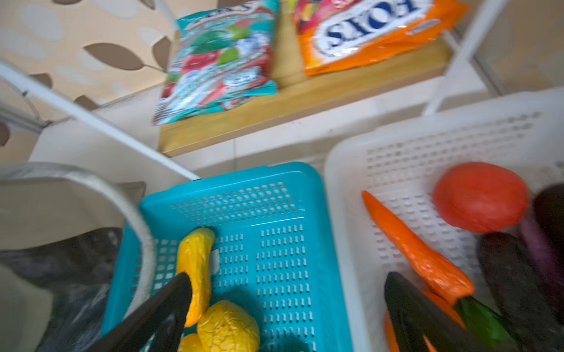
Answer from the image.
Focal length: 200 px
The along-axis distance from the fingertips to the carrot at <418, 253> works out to 9.6cm.
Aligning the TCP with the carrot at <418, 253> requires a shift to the right.
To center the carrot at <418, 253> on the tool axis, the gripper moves 14.7cm right and 9.0cm down.
